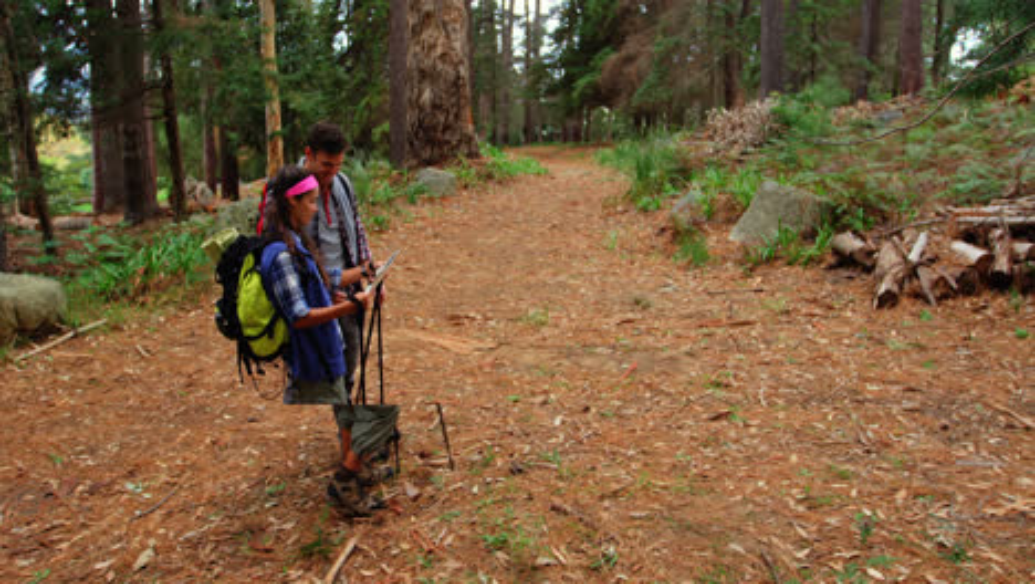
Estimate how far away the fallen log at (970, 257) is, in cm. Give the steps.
Edge pixels: (949, 245), (992, 260)
Actual size ~ 39.4 cm
Size in pixels = sqrt((992 - 949)**2 + (260 - 245)**2) = 46 px
Focal length ~ 660 px
Distance = focal length * actual size / size in pixels = 660 * 39.4 / 46 = 565.3 cm
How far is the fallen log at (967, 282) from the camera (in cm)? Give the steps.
Edge pixels: (948, 285), (983, 285)
Actual size ~ 30.3 cm
Size in pixels = 983 - 948 = 35 px
Distance = focal length * actual size / size in pixels = 660 * 30.3 / 35 = 571.4 cm
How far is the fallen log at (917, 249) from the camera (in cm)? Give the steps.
Edge pixels: (927, 230), (911, 263)
Actual size ~ 33.3 cm
Size in pixels = sqrt((927 - 911)**2 + (263 - 230)**2) = 37 px
Distance = focal length * actual size / size in pixels = 660 * 33.3 / 37 = 594.0 cm
